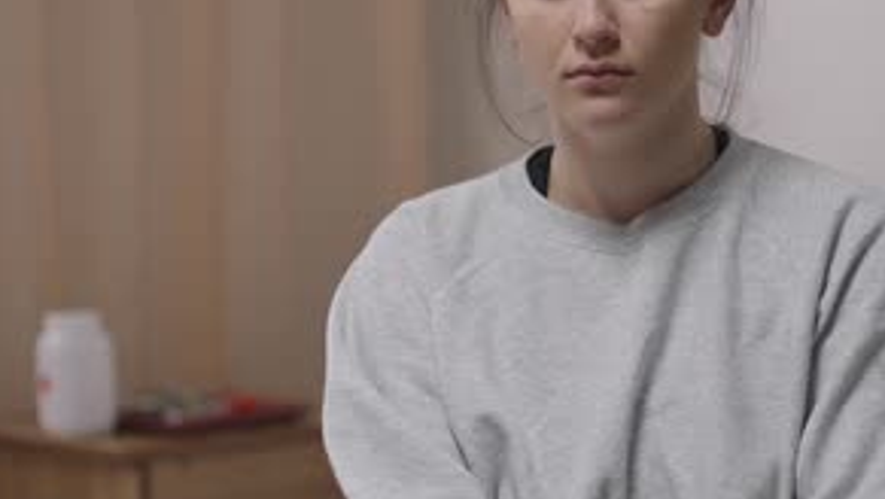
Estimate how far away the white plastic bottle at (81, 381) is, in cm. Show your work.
Edges: (72, 309), (77, 438)
Physical span ≈ 20.6 cm
Span in pixels = √((77 - 72)² + (438 - 309)²) = 129 px
Focal length ≈ 1850 px
Distance from the camera = focal length · physical span / span in pixels = 1850 · 20.6 / 129 = 295.4 cm
